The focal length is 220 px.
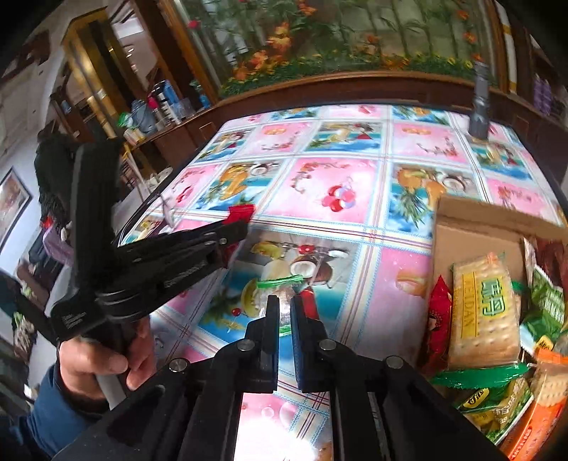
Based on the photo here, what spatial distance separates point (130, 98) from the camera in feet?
4.40

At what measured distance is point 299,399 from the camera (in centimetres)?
13.0

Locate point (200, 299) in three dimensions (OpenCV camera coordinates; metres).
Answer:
(-0.085, 0.059, 0.217)

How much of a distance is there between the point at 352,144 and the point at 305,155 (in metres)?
0.08

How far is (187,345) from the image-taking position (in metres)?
0.19

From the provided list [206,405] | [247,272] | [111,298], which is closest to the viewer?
[206,405]

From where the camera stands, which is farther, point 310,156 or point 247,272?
point 310,156

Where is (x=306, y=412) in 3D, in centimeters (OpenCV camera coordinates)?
(1.9, 12.1, 12.2)

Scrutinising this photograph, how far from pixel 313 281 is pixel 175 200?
0.33 meters

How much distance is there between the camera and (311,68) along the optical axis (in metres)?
0.90

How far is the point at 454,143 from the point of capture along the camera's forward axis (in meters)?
0.25

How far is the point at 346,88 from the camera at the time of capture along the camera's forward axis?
0.89 meters

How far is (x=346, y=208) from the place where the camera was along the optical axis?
0.759 ft

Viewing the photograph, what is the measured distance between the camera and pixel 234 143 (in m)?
0.47

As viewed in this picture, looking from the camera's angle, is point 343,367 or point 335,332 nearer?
point 343,367

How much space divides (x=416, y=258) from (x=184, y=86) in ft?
5.55

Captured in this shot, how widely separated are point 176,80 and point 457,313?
1764 millimetres

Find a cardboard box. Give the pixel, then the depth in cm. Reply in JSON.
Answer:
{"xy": [458, 241], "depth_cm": 15.8}
